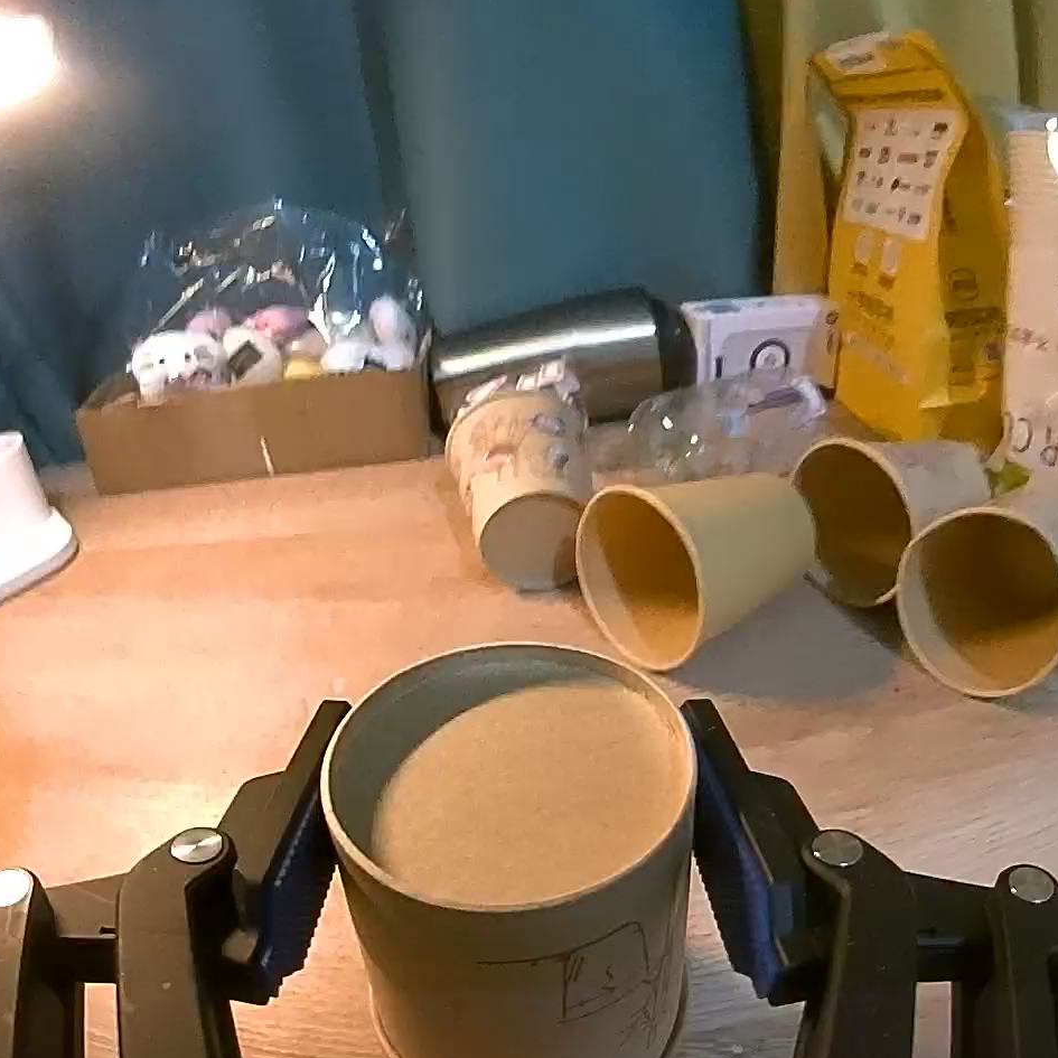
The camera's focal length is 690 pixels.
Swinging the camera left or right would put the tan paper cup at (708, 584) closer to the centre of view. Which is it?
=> right
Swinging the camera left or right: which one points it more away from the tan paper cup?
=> left
